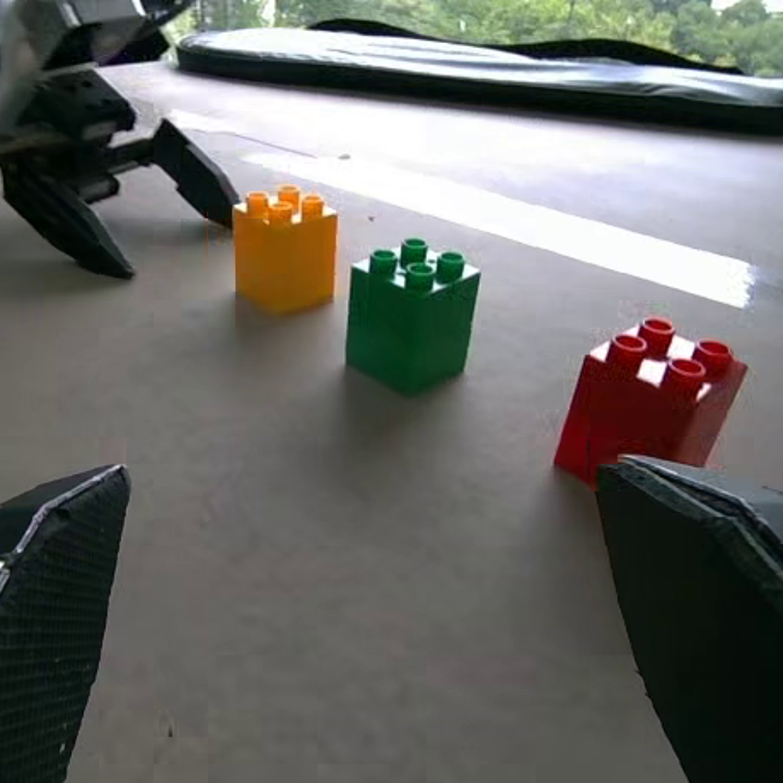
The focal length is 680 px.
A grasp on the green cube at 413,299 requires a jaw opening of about 42 mm.
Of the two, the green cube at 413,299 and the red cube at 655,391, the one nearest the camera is the red cube.
